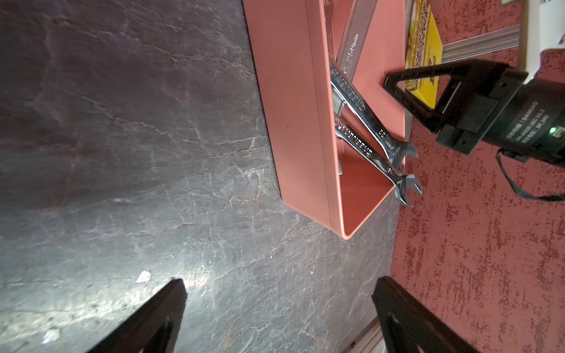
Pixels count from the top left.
How far is the pale chip @ x=144, y=276 beyond where the jaws currently end, along the gripper axis? Measure in cm.
Approx. 3.7 cm.
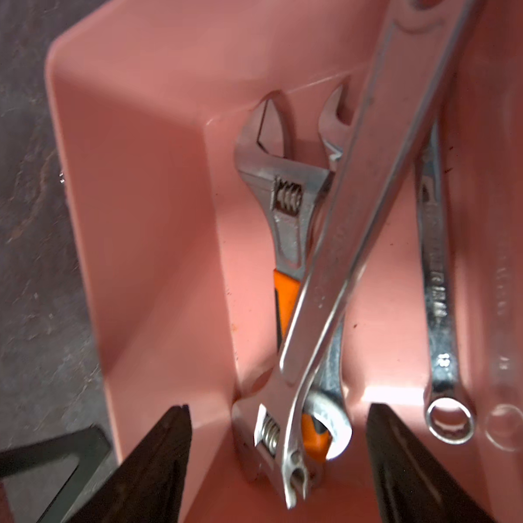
How far is the large silver adjustable wrench @ x=359, y=204 beyond where the jaws currently end, along the gripper axis? Measure in cm.
Approx. 3.5 cm.
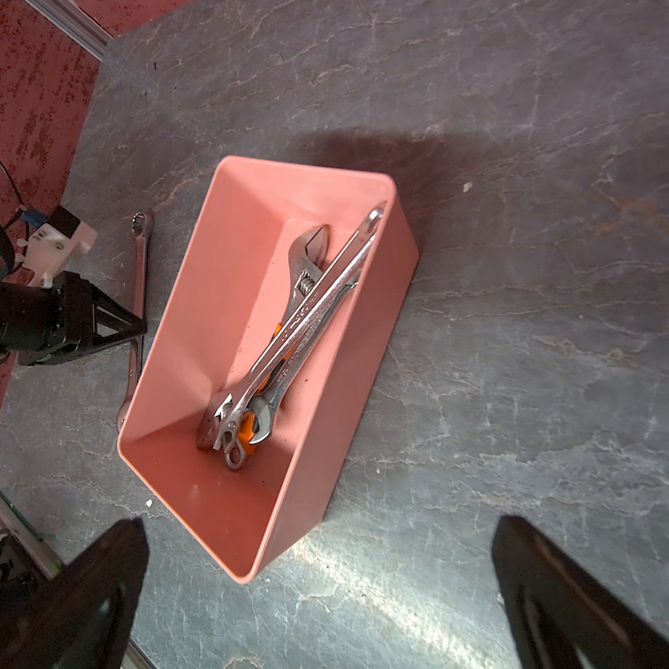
How far is the salmon-pink storage box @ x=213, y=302 beyond where the jaws currently end, along the gripper axis? Measure in cm.
Approx. 23.8 cm.
